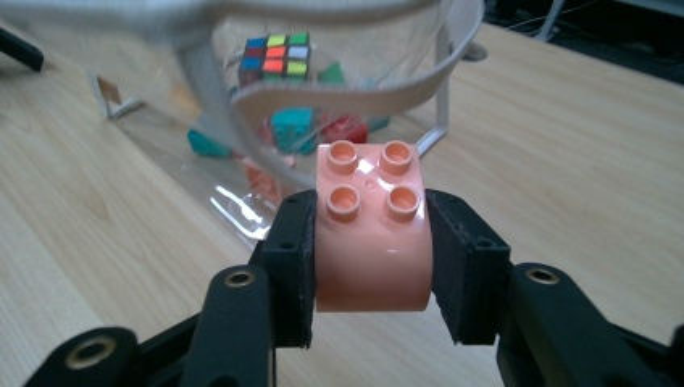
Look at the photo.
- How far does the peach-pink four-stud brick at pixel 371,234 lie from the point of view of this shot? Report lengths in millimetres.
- 91 millimetres.
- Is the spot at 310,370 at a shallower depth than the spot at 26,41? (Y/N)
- Y.
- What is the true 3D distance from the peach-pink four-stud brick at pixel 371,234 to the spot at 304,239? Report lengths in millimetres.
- 22 millimetres.
